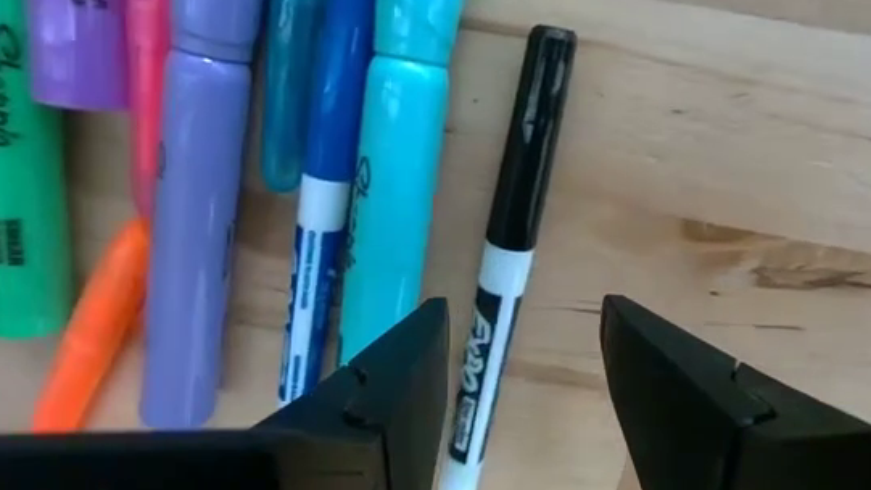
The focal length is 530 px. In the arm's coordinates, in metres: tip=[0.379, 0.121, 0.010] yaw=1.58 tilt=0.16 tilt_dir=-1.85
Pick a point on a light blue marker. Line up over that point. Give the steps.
Light blue marker: at (400, 147)
Where the gripper would land: (537, 277)
Gap right in the image ~ -0.028 m
Gap up in the image ~ 0.033 m
Image right, in the arm's axes = (cos(yaw), sin(yaw)) = (cos(1.58), sin(1.58)) = (-0.009, 1.000)
Image up, in the arm's axes = (-sin(yaw), cos(yaw)) = (-1.000, -0.009)
Move = gap right * image right + gap up * image up = -0.028 * (-0.009, 1.000) + 0.033 * (-1.000, -0.009) = (-0.033, -0.028) m
Target = tip + move = (0.379, 0.121) + (-0.033, -0.028) = (0.346, 0.093) m
Distance to move = sqrt((-0.033)**2 + (-0.028)**2) = 0.043 m
Lined up before moving (within 0.02 m)? 0.043 >= 0.02, so no
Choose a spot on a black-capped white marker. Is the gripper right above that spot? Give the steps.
Black-capped white marker: at (504, 244)
Where the gripper would land: (537, 277)
Gap right in the image ~ -0.008 m
Gap up in the image ~ 0.011 m
Image right, in the arm's axes = (cos(yaw), sin(yaw)) = (cos(1.58), sin(1.58)) = (-0.009, 1.000)
Image up, in the arm's axes = (-sin(yaw), cos(yaw)) = (-1.000, -0.009)
Move = gap right * image right + gap up * image up = -0.008 * (-0.009, 1.000) + 0.011 * (-1.000, -0.009) = (-0.011, -0.008) m
Target = tip + move = (0.379, 0.121) + (-0.011, -0.008) = (0.368, 0.113) m
Distance to move = sqrt((-0.011)**2 + (-0.008)**2) = 0.014 m
Lined up (within 0.02 m)? 0.014 < 0.02, so yes
